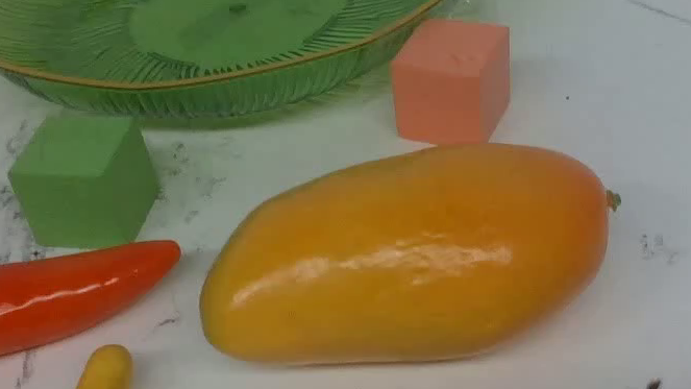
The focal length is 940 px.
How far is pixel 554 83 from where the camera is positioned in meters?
0.394

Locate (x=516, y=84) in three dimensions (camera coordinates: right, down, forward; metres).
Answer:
(0.072, -0.046, 0.395)

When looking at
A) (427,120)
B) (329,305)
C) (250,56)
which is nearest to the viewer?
(329,305)

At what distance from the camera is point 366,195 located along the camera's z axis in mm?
270

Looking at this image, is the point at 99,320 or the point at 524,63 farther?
the point at 524,63

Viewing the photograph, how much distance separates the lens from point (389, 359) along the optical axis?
276mm

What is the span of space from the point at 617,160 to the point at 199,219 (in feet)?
0.518

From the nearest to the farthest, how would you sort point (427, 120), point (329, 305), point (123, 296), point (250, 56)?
point (329, 305), point (123, 296), point (427, 120), point (250, 56)

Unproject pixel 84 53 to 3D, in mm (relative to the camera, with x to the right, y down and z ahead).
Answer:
(-122, -66, 453)

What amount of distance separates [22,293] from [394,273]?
0.125 meters

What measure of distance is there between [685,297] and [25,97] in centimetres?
30.0

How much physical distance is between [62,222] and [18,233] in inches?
1.16

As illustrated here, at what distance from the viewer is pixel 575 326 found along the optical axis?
0.292 meters

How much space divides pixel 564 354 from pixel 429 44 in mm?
134

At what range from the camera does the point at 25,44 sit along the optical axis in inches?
17.56

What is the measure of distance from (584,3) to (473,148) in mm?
183

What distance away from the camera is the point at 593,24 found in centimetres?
42.5

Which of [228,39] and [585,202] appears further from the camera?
[228,39]

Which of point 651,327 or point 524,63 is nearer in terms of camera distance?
point 651,327

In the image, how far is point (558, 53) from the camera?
411mm

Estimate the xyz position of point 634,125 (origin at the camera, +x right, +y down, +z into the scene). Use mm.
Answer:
(112, -27, 366)

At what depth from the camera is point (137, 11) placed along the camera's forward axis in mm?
486

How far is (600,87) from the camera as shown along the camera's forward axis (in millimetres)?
387
